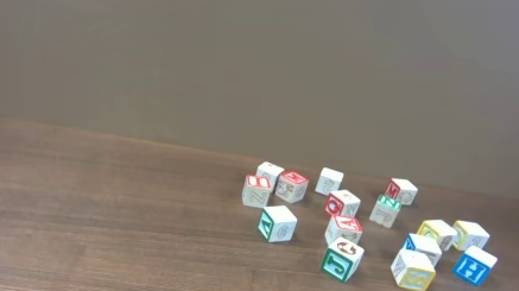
| lens-to-red-lettered cube at column 291, row 183 distance | 0.505 m |
| the yellow-sided cube at column 434, row 229 distance to camera | 0.469 m |
| width of the ball cube at column 278, row 220 in scene | 0.040 m |
| depth reading for the ball cube at column 278, row 220 | 0.415 m |
